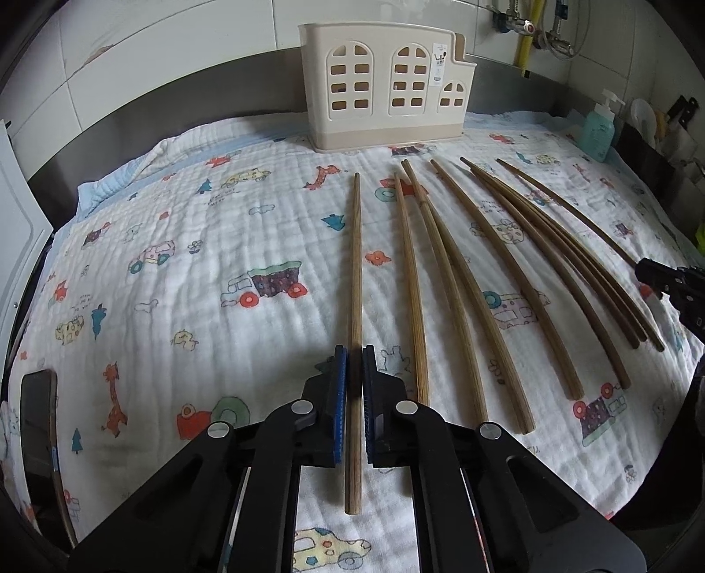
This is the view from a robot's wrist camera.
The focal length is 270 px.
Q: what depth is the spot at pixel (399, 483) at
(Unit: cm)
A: 9.4 centimetres
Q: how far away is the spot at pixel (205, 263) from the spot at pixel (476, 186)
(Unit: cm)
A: 23.5 centimetres
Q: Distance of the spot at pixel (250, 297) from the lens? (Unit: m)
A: 0.152 metres
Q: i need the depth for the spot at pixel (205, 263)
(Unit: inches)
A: 6.6 inches
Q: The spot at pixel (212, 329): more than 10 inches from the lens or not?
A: no
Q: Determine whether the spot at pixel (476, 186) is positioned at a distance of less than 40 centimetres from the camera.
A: yes
